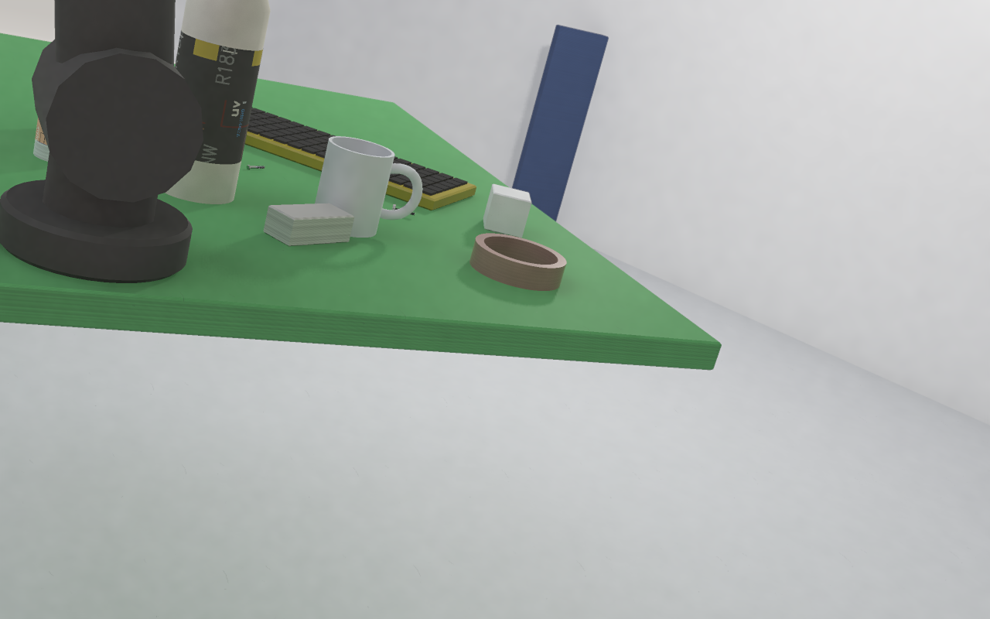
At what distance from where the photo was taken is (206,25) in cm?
106.2

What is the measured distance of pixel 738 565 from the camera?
237.2cm

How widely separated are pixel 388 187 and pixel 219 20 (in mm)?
316

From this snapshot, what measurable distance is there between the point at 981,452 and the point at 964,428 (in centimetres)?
17.4

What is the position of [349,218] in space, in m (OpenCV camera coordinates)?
(-0.137, -0.086, 1.109)

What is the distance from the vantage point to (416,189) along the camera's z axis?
116.7 cm

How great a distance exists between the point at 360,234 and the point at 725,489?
1762 mm

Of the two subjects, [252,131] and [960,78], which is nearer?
[252,131]

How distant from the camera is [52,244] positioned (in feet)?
2.804

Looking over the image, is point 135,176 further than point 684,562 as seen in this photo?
No

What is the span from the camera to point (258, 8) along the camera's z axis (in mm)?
1074

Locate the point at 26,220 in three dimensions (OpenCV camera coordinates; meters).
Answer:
(-0.342, -0.065, 0.859)

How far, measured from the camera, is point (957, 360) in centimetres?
371.0

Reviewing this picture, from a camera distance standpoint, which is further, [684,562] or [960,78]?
[960,78]

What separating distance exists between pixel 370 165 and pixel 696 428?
204.4cm

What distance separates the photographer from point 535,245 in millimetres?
1197

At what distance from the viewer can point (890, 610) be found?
2.361 metres

